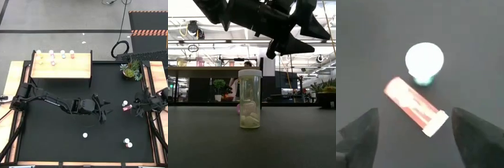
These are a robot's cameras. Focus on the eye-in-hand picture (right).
Side to side, the width of the pink bottle at (413, 106) is about 2.3 centimeters.
From the camera's viewpoint, the closer of the pink bottle at (413, 106) and the upright white-capped teal bottle at (424, 62) is the upright white-capped teal bottle.
Tip to tip, the pink bottle at (413, 106) measures about 6.8 centimeters.
In the real scene, the upright white-capped teal bottle at (424, 62) and the pink bottle at (413, 106) are separated by 5.6 centimeters, point to point.
